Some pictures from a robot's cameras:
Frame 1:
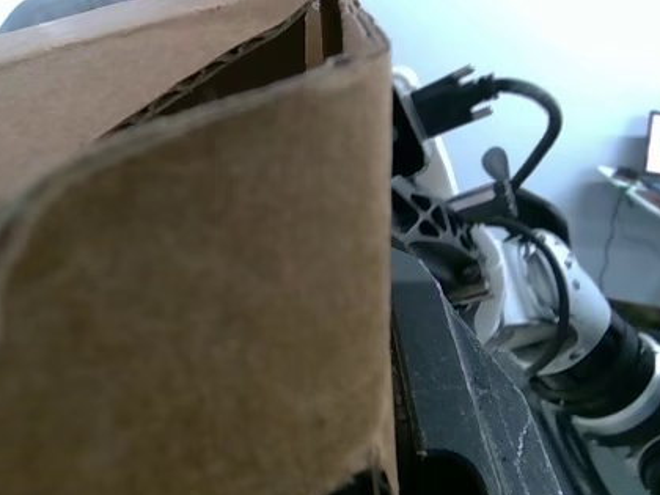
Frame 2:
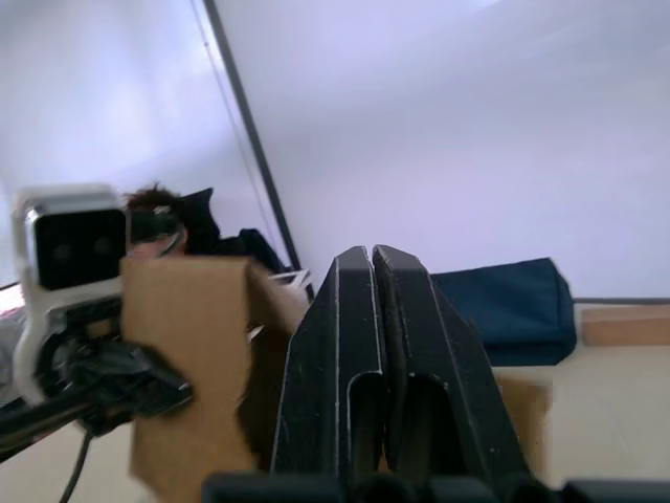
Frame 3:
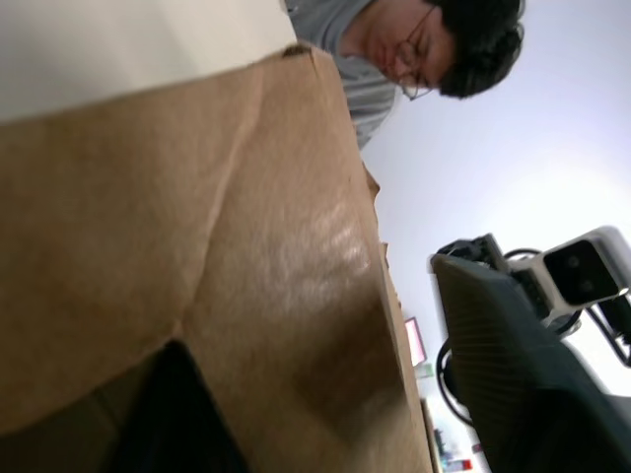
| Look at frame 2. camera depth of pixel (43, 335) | 7.7 inches. |
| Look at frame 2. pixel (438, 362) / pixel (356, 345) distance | 0.5 inches. |
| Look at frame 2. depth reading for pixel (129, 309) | 6.9 inches. |
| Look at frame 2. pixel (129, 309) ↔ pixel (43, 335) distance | 2.3 inches. |
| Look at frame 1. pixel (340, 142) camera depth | 2.4 inches. |
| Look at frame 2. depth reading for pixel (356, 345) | 2.5 inches. |
